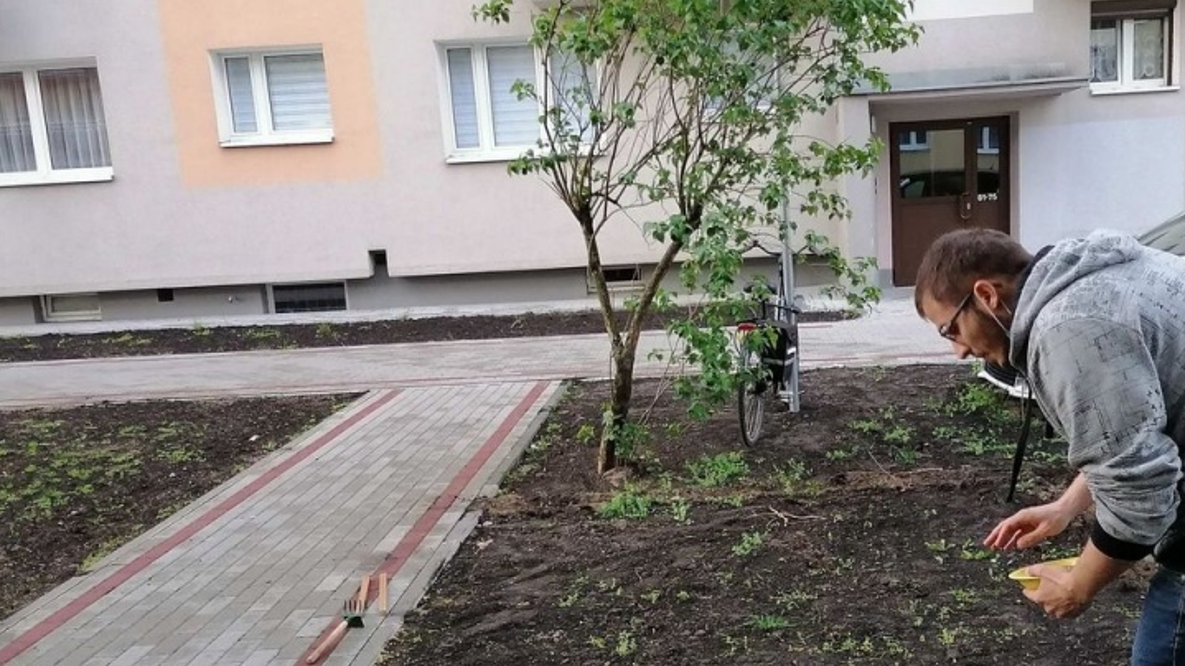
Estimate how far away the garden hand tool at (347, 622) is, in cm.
427.0
